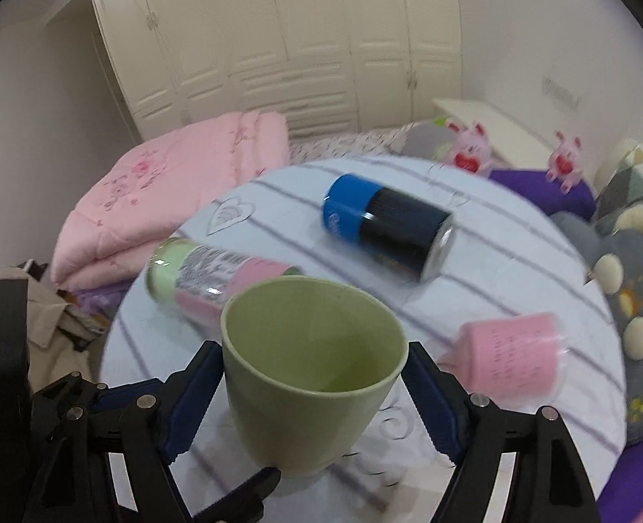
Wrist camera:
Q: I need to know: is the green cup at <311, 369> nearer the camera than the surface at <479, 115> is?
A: Yes
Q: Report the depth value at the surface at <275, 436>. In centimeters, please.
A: 8.9 cm
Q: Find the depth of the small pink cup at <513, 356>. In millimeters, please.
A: 125 mm
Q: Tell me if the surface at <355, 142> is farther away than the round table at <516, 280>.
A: Yes
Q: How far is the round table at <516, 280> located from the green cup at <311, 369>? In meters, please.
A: 0.211 m
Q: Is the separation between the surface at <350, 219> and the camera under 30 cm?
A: Yes
